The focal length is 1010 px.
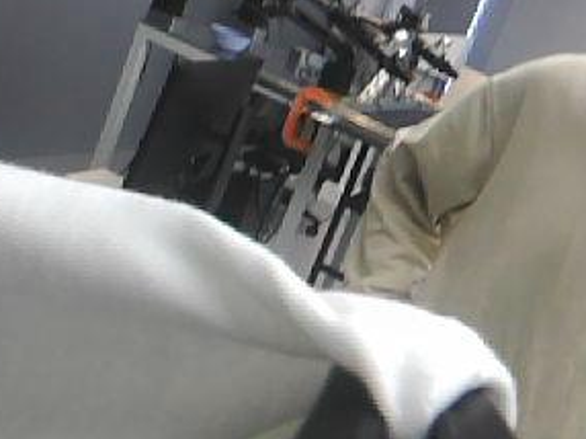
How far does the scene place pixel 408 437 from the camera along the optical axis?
0.355 ft

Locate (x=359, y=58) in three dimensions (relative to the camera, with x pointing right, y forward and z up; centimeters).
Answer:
(21.6, 327.4, 52.5)

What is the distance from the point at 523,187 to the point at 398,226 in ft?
0.538

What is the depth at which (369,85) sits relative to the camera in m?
3.302

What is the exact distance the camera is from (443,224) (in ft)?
3.696

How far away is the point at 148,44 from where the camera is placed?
325.0cm

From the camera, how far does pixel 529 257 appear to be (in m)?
1.002

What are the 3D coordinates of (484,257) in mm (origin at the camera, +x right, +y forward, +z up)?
(198, 1037, -40)

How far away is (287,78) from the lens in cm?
322.2

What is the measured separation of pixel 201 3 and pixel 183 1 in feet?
0.582

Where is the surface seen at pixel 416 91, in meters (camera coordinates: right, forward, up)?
(0.433, 3.501, 0.449)

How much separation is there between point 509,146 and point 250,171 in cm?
217.5

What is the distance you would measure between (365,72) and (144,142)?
47.94 inches

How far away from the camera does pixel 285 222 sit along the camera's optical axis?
10.724 ft

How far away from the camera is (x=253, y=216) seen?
3264mm

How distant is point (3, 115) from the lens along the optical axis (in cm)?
370.6

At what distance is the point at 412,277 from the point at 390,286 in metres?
0.027

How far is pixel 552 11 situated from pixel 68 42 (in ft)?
8.555
